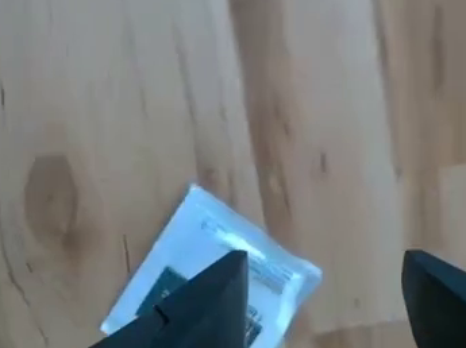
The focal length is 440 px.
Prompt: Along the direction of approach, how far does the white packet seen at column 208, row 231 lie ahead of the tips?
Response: The white packet seen at column 208, row 231 is 1.1 in ahead.

